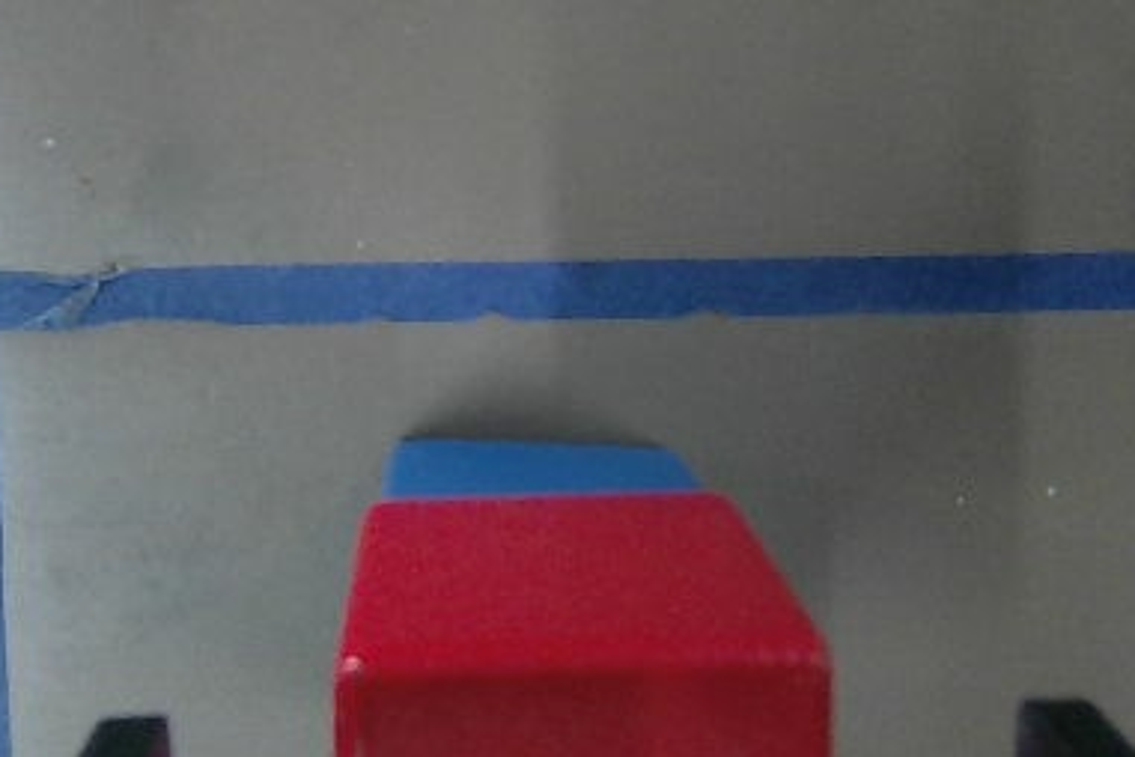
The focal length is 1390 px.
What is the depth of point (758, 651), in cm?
14.0
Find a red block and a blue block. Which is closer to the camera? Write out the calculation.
Red block: at (585, 746), depth ≈ 14.0 cm
Blue block: at (540, 472), depth ≈ 21.4 cm
Depths: 14.0 < 21.4
Closer: red block
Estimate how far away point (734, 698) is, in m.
0.139
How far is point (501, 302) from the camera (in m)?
0.227
